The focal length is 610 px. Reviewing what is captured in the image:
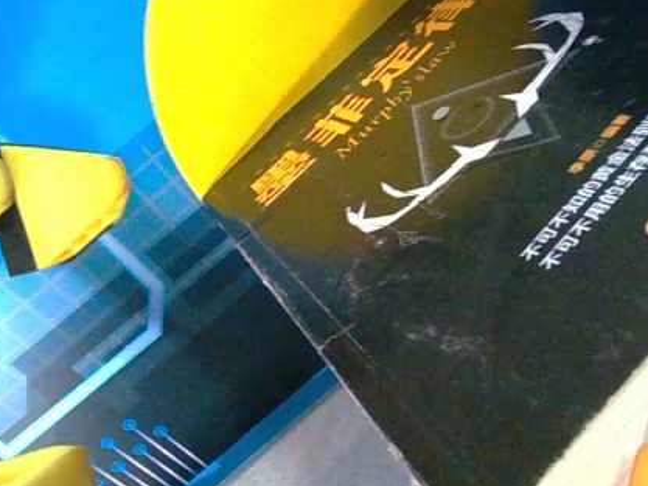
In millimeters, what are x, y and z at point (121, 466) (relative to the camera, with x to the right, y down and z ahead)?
(-271, 301, 823)

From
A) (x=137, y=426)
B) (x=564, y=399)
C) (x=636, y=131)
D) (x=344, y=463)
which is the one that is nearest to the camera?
(x=564, y=399)

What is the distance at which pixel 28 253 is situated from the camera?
276mm

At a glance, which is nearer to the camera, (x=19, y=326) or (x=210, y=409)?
(x=19, y=326)

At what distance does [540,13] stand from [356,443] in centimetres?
62.4

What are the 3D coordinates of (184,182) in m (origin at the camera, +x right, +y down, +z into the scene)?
(-0.162, -0.070, 0.716)

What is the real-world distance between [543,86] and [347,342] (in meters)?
0.083

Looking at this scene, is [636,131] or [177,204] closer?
[636,131]

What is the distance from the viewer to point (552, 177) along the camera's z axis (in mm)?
129

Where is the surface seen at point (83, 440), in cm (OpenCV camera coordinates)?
(-31.0, 25.4, 79.1)

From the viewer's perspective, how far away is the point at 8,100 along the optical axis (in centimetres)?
62.8

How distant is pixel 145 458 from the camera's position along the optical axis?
830 mm

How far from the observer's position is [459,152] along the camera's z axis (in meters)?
0.160

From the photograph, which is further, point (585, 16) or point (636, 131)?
point (585, 16)

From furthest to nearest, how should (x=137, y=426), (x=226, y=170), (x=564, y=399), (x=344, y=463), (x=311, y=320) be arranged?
(x=137, y=426)
(x=344, y=463)
(x=226, y=170)
(x=311, y=320)
(x=564, y=399)

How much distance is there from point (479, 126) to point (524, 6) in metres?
0.057

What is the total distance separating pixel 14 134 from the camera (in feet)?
2.105

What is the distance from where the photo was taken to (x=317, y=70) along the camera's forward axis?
268mm

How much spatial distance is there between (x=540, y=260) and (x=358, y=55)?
17.1 cm

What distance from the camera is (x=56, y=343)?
2.415 ft

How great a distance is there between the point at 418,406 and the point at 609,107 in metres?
0.078

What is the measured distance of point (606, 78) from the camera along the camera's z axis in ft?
0.456

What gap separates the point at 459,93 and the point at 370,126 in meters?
0.036
